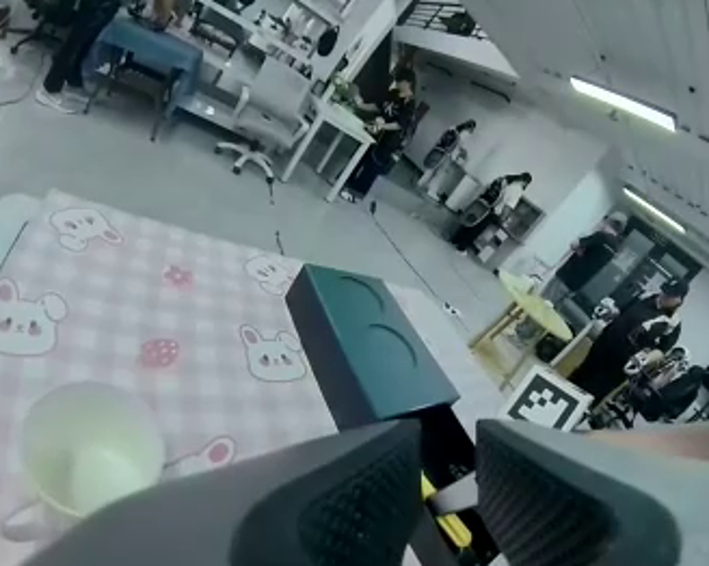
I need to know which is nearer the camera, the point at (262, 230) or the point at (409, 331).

the point at (409, 331)

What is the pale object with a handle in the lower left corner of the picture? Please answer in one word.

Cup

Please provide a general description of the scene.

The photo shows an indoor workspace seen at a tilt from a gripper, whose dark jaws appear at the bottom edge. In the foreground, a dark green box and a pale cup rest on a pink and white checked cloth decorated with cartoon rabbits. Several people, desks and pieces of equipment are visible in the background.

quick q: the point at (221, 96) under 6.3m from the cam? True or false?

true

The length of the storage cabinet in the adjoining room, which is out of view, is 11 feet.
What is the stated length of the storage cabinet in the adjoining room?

11 feet

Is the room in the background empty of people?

No, several people are present.

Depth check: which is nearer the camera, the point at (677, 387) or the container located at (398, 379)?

the container located at (398, 379)

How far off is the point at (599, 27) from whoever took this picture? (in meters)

around 1.78m

